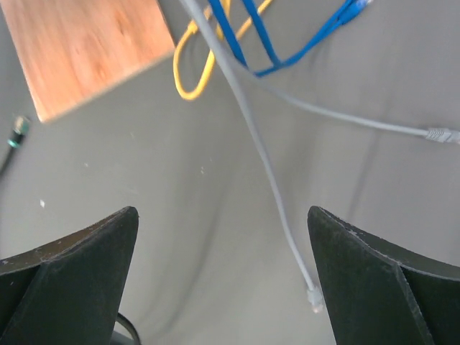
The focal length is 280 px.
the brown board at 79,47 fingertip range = 14.7 inches
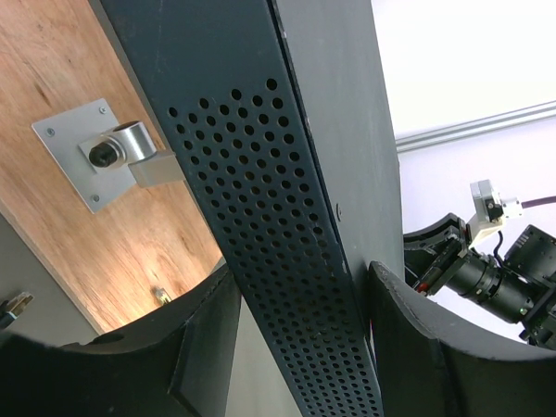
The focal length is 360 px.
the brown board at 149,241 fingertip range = 13.8 inches
